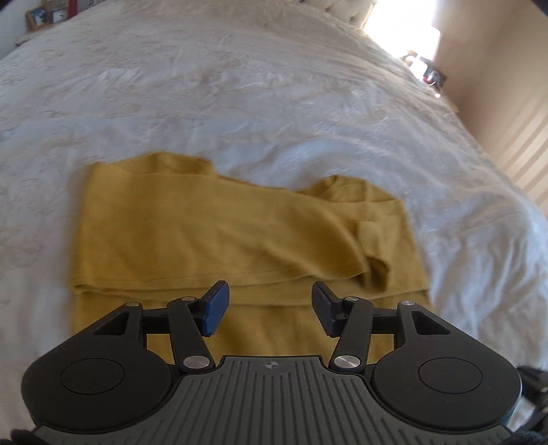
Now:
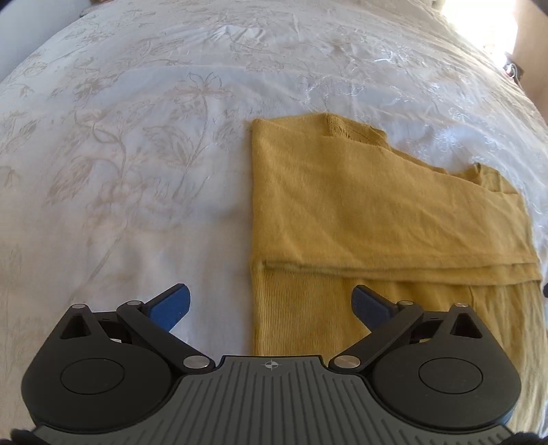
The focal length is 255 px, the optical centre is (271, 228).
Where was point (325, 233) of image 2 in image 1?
[128, 262]
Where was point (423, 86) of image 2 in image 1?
[289, 105]
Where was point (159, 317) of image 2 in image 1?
on the gripper
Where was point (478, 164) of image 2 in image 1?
[334, 177]
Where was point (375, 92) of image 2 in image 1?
[221, 121]
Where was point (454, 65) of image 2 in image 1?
[350, 78]
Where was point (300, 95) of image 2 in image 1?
[142, 136]
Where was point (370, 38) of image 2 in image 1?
[251, 63]
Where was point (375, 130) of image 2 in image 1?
[202, 161]
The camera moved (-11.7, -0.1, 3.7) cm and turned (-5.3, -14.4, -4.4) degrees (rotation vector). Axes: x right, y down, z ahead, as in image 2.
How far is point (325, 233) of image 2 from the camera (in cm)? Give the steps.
In image 1: (128, 262)
Lens distortion: too large to triangulate
Depth ≈ 19.2 cm
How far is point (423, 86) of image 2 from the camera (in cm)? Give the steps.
In image 1: (289, 105)
Lens distortion: too large to triangulate
Depth ≈ 34.1 cm
